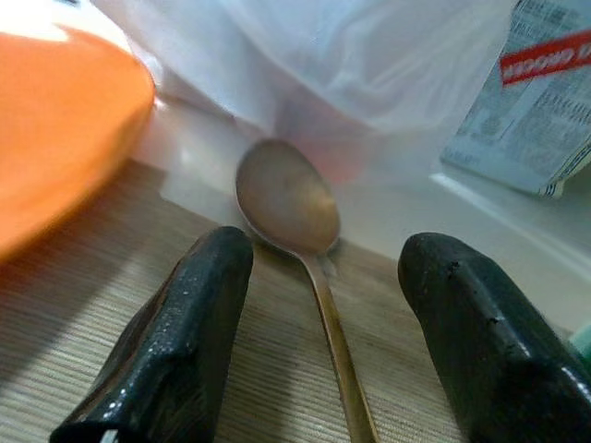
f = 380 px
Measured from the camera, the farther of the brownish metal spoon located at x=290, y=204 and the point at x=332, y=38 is the brownish metal spoon located at x=290, y=204.
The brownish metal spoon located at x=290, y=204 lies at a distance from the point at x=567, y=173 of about 0.188 metres.
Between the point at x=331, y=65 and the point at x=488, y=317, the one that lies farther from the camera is the point at x=331, y=65.
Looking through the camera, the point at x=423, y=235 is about 0.096 metres away.
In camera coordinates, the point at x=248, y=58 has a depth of 0.124 metres.
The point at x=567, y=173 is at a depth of 0.224 metres.
